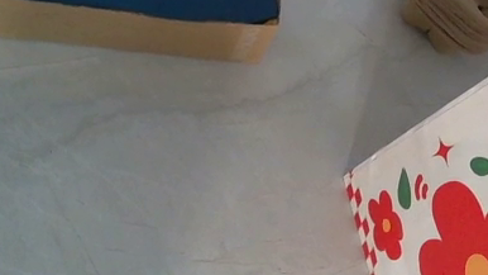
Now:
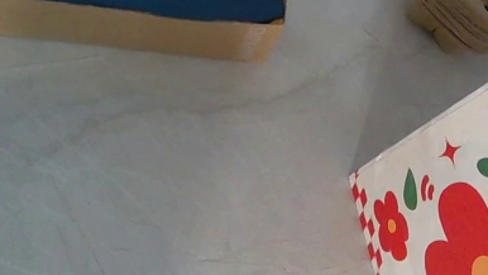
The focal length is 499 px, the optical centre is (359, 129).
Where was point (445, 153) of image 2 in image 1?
[439, 153]
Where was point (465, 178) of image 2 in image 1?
[459, 176]
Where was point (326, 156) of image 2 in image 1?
[321, 156]
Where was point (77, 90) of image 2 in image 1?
[71, 91]
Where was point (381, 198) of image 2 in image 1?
[375, 197]
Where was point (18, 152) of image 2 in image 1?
[12, 153]
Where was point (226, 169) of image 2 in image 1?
[221, 169]
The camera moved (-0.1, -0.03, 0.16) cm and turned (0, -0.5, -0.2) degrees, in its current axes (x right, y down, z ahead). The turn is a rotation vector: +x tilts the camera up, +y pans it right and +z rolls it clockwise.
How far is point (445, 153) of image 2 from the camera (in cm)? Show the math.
Match in image 1: (439, 153)
Lens distortion: small
Without the rotation = (439, 153) rotated by (0, 0.5, 0.2) degrees = (443, 153)
Shift in x = 443 − 445 = -2 px, too small to triangulate
Estimated depth ≈ 27.9 cm
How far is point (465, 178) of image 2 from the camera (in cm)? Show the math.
Match in image 1: (459, 176)
Lens distortion: small
Without the rotation = (459, 176) rotated by (0, 0.5, 0.2) degrees = (463, 176)
Shift in x = 463 − 465 = -2 px, too small to triangulate
Estimated depth ≈ 26.7 cm
